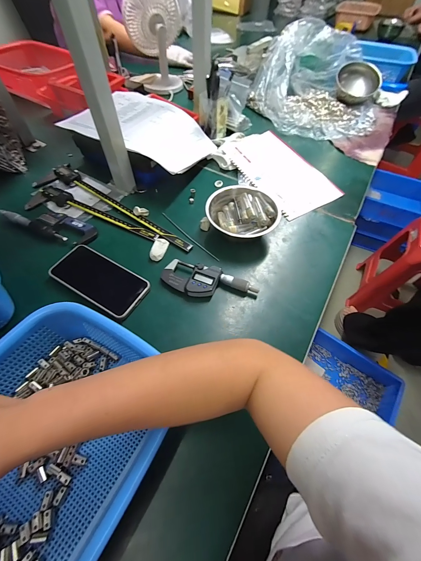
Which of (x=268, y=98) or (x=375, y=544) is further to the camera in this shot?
(x=268, y=98)

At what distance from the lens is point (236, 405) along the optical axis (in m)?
0.198

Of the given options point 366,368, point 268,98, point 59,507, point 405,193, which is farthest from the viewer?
point 405,193

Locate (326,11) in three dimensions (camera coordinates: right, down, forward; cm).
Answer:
(75.4, -174.2, 157.3)

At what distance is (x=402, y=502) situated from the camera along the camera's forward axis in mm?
112

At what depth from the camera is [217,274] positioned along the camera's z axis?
376 mm

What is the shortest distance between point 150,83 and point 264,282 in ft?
2.784

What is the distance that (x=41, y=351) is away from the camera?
306 millimetres

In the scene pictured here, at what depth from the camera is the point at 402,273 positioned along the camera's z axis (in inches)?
39.85

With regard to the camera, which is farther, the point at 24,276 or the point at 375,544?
the point at 24,276

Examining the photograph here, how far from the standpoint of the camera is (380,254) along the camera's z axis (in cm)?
127.4

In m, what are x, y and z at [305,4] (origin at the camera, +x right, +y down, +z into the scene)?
(0.622, -1.808, 1.590)

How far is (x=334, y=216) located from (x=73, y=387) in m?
0.518

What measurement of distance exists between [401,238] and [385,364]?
598 mm

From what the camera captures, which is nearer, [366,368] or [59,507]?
[59,507]

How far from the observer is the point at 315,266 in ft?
1.365

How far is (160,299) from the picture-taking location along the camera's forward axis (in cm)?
37.8

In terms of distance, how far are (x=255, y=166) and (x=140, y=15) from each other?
61.9cm

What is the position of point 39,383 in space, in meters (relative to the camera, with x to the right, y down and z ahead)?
(-0.209, 0.126, 0.297)

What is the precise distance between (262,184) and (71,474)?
564mm

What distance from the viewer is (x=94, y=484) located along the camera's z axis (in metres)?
0.255

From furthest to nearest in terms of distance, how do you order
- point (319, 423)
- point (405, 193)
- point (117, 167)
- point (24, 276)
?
point (405, 193)
point (117, 167)
point (24, 276)
point (319, 423)

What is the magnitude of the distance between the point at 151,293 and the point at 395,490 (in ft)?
1.085
